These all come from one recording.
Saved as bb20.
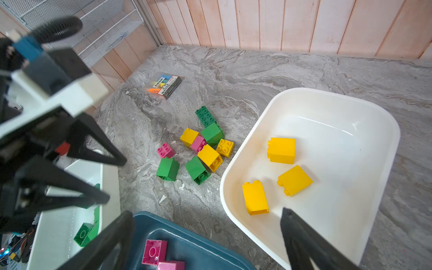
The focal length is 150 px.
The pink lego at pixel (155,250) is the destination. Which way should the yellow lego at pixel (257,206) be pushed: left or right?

left

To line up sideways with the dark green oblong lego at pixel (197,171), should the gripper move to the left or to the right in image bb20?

left

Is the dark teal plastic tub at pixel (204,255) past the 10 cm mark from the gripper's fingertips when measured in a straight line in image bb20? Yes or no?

yes

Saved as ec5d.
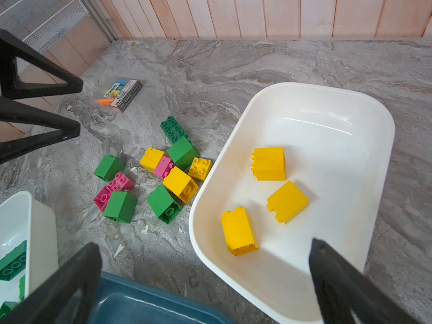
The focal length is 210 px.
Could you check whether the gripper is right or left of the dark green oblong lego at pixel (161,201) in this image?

right

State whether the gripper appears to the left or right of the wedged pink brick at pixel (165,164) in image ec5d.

right

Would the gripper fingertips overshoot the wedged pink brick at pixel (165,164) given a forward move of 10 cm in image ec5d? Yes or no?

no

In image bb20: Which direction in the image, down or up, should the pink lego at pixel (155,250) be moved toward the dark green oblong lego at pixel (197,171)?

up

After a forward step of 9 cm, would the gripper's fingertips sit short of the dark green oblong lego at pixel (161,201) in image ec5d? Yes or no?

yes

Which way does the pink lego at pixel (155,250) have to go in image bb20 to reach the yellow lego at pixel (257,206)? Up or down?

up

